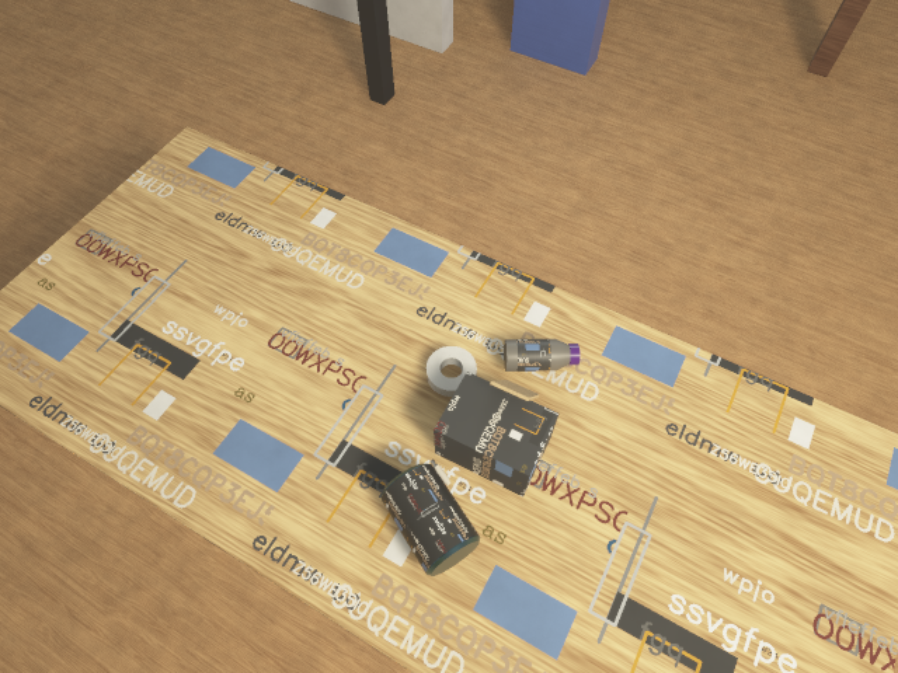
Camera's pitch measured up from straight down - 31 deg
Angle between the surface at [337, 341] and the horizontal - 0 deg
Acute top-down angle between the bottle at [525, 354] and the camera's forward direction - 90 deg
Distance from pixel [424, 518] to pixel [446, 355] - 0.248 meters
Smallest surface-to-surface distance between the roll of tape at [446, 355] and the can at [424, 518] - 0.116 meters
